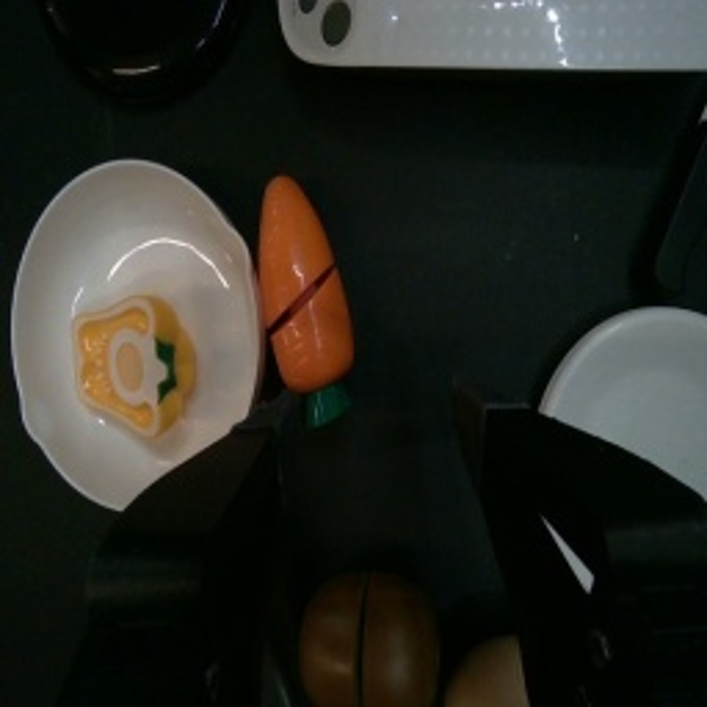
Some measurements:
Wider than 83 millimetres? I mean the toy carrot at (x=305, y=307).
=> No.
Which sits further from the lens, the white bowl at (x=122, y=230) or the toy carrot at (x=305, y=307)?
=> The white bowl.
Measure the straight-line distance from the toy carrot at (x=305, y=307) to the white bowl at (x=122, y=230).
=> 0.103 metres.
